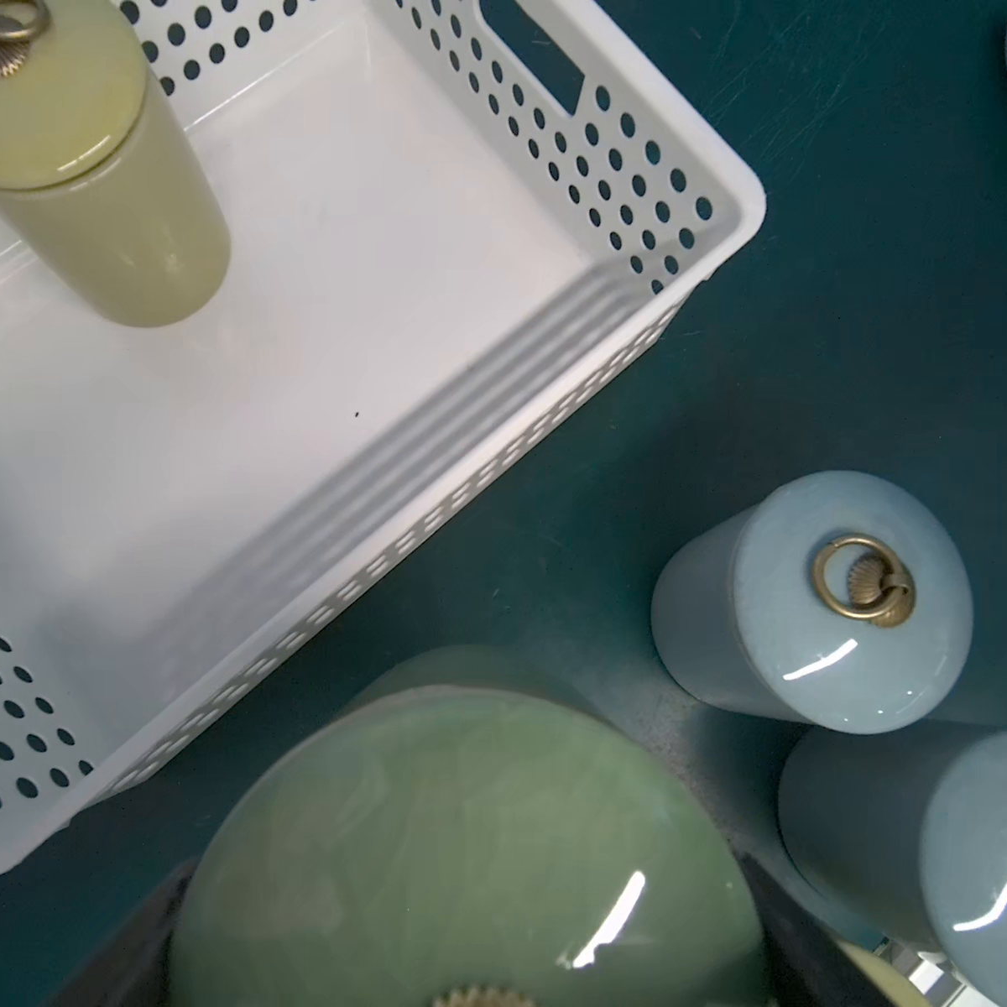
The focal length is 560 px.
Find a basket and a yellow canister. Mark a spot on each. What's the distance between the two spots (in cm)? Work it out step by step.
Basket: at (41, 515), depth ≈ 25.1 cm
Yellow canister: at (41, 110), depth ≈ 18.0 cm
Gap in the image plane ≈ 13.1 cm
Depth gap = 25.1 − 18.0 = 7.1 cm
Distance = √(gap in the image plane² + depth gap²) = √(13.1² + 7.1²) = 14.9 cm
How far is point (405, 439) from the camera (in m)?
0.27
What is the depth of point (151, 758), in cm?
19.4
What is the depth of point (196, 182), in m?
0.23
